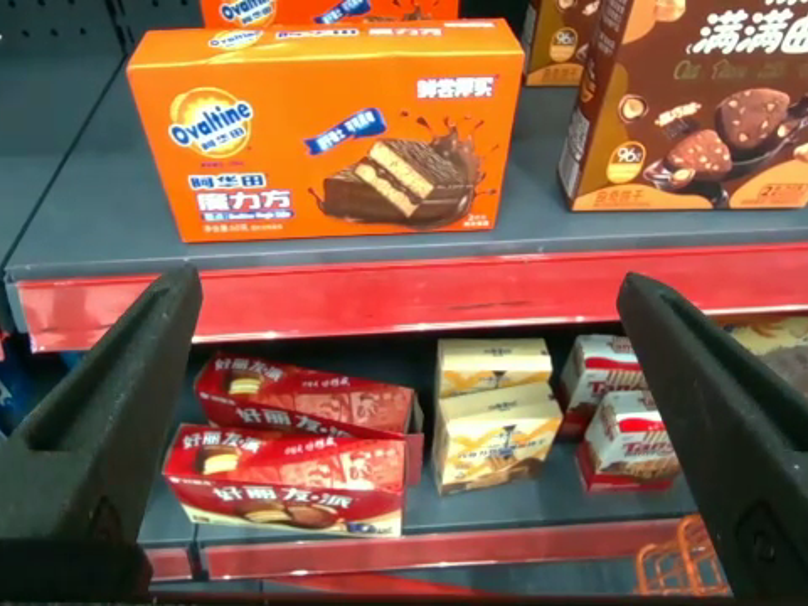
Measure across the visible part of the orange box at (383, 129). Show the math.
True span ≈ 16.8 cm
Opposite edges: (147, 137), (511, 125)
Span in the image = √((511 - 147)² + (137 - 125)²) = 364 px
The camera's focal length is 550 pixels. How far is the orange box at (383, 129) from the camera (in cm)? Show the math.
Distance = focal length × true span / span in the image = 550 × 16.8 / 364 = 25.4 cm
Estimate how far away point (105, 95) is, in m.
0.415
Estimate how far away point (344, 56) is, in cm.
22.9
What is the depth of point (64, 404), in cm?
8.0
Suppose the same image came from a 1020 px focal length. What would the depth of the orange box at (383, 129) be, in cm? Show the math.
Distance = focal length × true span / span in the image = 1020 × 16.8 / 364 = 47.1 cm
